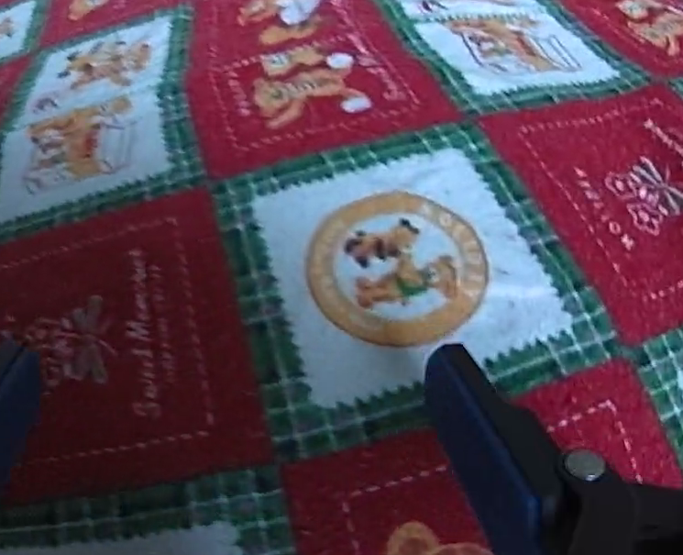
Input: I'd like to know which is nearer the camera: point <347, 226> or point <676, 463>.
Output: That's point <676, 463>.
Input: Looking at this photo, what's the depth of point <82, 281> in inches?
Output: The camera is 6.5 inches from point <82, 281>.
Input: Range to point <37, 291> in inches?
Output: The camera is 6.4 inches from point <37, 291>.
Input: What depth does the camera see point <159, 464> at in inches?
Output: Around 5.1 inches.
